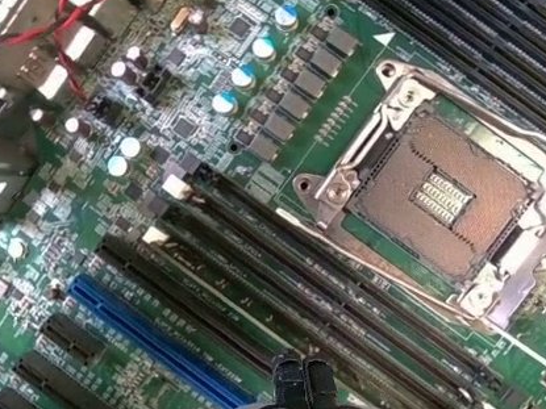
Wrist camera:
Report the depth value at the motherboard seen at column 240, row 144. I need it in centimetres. 21.1 cm.
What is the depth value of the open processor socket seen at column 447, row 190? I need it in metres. 0.206 m.
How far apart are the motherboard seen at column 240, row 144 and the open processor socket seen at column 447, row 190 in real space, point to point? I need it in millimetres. 85 mm.
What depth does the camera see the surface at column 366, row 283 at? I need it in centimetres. 20.6 cm.
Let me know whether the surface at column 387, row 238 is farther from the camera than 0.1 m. Yes.
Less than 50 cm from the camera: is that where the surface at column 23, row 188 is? Yes.
